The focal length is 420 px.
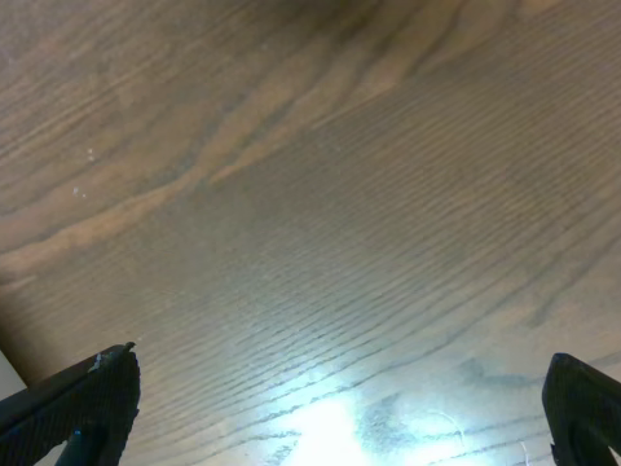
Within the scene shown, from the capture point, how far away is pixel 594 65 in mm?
244

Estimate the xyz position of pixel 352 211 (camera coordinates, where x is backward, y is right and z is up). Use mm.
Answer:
(-271, 28, 14)

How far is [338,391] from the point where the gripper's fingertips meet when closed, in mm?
202

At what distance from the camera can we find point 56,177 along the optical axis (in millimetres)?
293

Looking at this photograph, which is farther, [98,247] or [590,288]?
[98,247]

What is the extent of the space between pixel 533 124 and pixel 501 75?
0.120ft

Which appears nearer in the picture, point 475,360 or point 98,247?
point 475,360

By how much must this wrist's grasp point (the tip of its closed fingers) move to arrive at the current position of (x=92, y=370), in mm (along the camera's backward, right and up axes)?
(12, -47, 8)

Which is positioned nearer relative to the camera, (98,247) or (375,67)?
(375,67)

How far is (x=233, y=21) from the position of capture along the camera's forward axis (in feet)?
0.880

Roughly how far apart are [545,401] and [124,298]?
0.271 m

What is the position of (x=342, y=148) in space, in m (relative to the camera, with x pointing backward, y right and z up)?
(-0.268, 0.021, 0.054)

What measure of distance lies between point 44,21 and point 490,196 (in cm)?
31.1

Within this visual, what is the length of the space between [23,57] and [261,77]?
16.1 centimetres

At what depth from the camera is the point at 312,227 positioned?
0.901ft

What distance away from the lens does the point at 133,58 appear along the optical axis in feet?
0.913

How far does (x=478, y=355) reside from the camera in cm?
26.9

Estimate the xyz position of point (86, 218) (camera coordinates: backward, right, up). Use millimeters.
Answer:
(-293, -152, 10)

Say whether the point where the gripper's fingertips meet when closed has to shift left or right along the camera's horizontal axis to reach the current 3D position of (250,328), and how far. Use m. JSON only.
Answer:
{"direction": "left", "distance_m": 0.046}

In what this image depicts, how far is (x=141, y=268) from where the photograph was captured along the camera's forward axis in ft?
0.957

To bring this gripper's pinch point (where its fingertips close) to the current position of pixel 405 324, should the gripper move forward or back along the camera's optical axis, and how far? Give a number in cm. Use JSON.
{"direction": "forward", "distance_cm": 17.8}

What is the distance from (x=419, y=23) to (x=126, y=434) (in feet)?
0.851

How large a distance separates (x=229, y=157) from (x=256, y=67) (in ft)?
0.195

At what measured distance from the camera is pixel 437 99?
0.257m

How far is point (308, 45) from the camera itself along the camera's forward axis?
0.866ft
